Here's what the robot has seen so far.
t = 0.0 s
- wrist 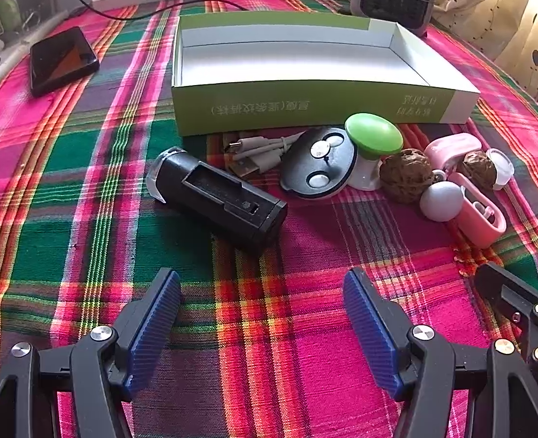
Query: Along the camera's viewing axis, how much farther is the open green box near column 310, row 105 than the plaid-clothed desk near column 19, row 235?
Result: Just about 4.9cm.
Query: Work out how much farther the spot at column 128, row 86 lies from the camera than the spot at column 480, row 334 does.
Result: It's 9.6cm deeper.
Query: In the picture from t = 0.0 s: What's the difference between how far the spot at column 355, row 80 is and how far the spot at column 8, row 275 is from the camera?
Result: Just about 5.1cm.
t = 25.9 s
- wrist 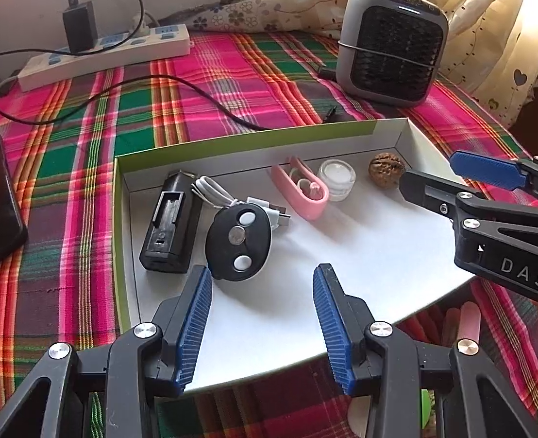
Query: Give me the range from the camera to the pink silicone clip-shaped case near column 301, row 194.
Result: 19.2cm or so.
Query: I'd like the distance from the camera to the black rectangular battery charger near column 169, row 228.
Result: About 16.2cm.
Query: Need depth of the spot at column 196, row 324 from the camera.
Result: Its depth is about 9.0cm.
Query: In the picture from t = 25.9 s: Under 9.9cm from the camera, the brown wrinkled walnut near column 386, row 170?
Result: No
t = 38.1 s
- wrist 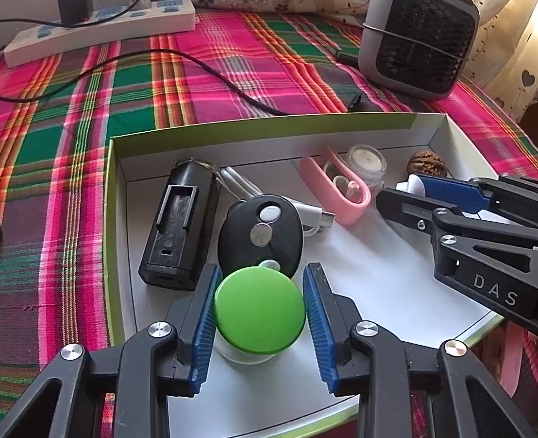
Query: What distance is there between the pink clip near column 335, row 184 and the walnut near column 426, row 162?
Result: That's roughly 7.5cm.
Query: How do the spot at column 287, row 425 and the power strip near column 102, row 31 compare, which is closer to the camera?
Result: The spot at column 287, row 425, it seems.
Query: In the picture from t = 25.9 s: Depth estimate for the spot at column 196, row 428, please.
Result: It's 12.1cm away.
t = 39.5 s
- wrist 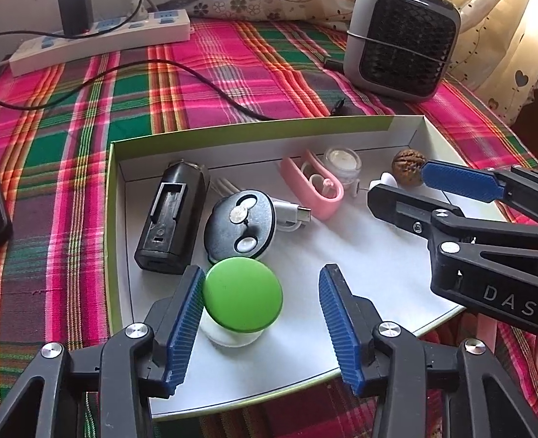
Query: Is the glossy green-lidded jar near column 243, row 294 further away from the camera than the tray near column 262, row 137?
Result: No
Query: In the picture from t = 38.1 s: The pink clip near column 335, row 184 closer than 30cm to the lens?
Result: Yes
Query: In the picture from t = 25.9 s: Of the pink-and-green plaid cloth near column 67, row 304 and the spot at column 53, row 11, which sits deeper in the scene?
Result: The spot at column 53, row 11 is more distant.
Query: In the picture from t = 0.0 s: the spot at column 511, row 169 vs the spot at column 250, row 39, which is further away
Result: It's the spot at column 250, row 39.
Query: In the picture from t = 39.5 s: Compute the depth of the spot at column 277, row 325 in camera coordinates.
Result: Roughly 14.4cm from the viewpoint.
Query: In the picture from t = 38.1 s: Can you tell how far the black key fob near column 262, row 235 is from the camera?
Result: The depth is 13.3cm.
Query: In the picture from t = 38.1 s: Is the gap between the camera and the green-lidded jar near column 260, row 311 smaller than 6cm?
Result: No
